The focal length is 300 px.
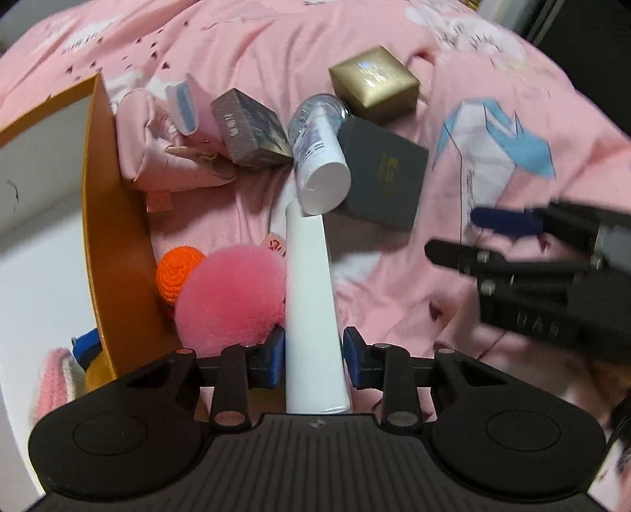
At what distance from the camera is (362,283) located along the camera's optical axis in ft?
0.795

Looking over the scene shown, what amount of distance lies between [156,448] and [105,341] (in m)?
0.060

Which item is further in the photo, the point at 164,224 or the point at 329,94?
the point at 329,94

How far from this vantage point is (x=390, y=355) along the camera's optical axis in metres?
0.098

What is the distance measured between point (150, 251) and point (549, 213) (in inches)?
11.27

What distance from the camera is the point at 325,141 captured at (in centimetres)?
19.3

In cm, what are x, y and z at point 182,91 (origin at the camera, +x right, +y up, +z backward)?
(-10.5, 13.4, -18.4)

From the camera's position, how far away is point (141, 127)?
0.522ft

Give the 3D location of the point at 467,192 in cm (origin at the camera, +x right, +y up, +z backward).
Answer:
(12.3, 5.8, -21.4)

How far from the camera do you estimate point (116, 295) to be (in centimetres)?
11.0

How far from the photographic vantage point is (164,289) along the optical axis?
178 mm

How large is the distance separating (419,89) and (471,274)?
0.649ft

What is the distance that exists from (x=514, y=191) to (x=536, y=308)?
0.143 metres

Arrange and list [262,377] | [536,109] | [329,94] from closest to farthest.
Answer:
[262,377]
[536,109]
[329,94]

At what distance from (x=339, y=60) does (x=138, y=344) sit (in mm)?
309

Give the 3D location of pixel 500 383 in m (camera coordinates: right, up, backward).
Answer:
(0.053, -0.035, -0.068)

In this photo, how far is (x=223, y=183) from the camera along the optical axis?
0.236 metres

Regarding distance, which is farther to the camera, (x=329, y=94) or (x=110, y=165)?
(x=329, y=94)

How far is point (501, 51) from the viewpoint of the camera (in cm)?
29.9

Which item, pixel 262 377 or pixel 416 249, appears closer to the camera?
pixel 262 377

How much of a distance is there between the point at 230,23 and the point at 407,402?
0.465 meters

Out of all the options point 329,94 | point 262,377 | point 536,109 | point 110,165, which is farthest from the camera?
point 329,94

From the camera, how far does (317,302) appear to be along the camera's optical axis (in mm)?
144
